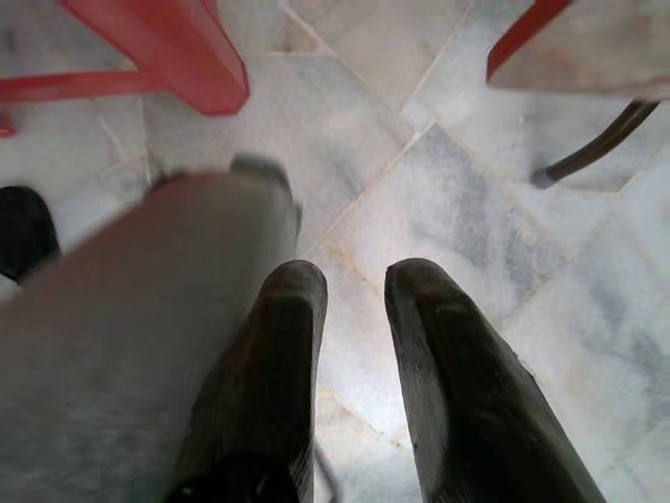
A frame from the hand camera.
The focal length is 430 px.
> Farther one, the point at (265, 109) or the point at (466, 344)?
The point at (265, 109).
> 30 cm — is the point at (227, 131) closer than that to the camera?
No.
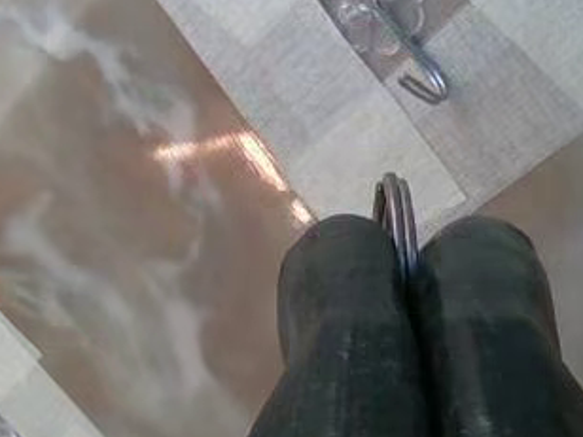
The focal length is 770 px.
> Farther one, the point at (530, 345) or the point at (506, 203)?
The point at (506, 203).
> 20 cm — is the point at (296, 269) closer than that to the camera?
Yes.
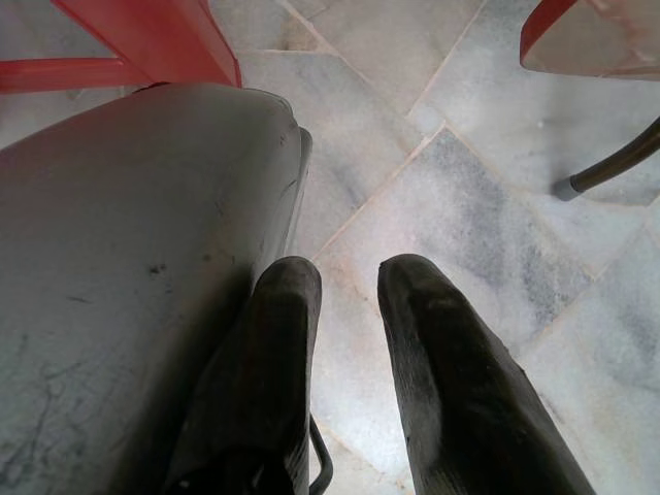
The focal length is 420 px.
> Farther one, the point at (432, 315) or the point at (328, 378)?
The point at (328, 378).
> 90 cm — is the point at (335, 328) closer than that to the camera?
Yes.
